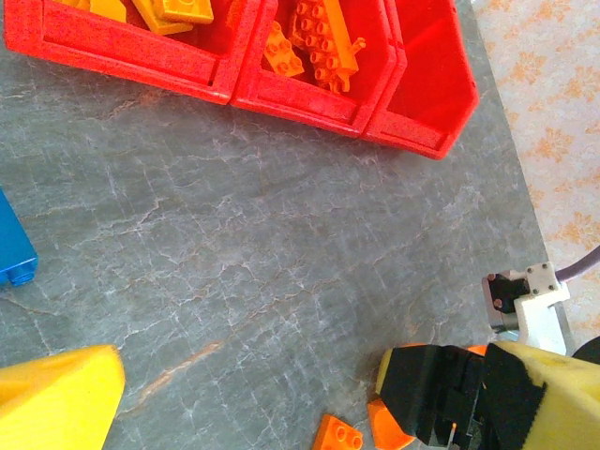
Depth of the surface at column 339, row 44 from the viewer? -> 29.8 centimeters.
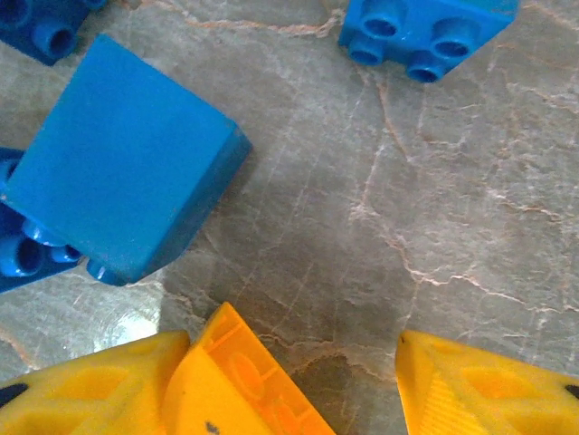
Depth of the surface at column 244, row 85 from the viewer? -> 9.9 centimeters.
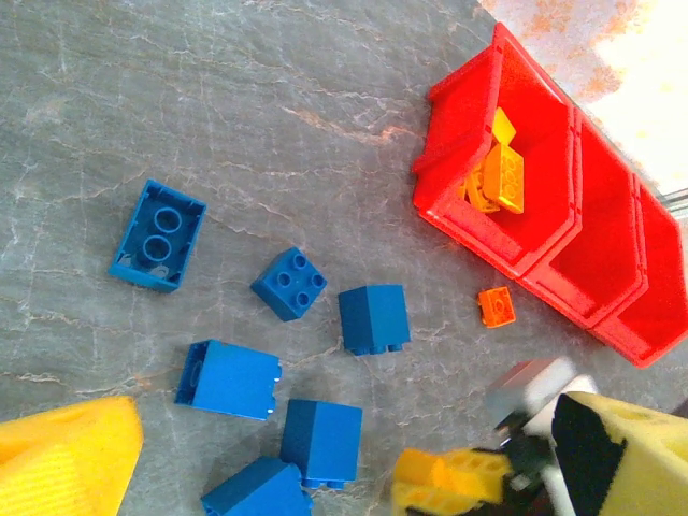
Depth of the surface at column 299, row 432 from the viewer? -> 23.1 centimeters.
